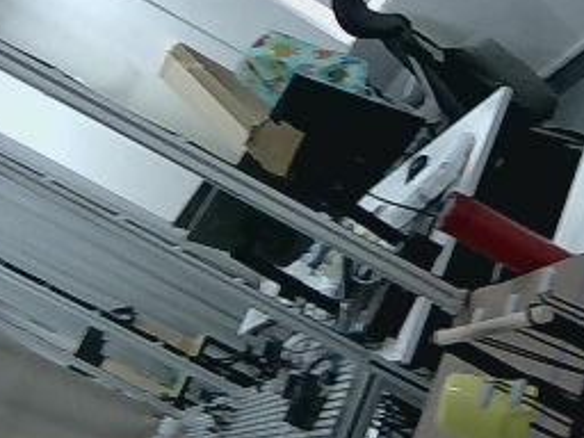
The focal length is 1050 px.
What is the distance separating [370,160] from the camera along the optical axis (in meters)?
2.456

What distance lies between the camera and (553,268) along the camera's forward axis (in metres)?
1.360

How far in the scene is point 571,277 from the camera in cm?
129.6

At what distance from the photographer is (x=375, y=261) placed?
1.599 meters
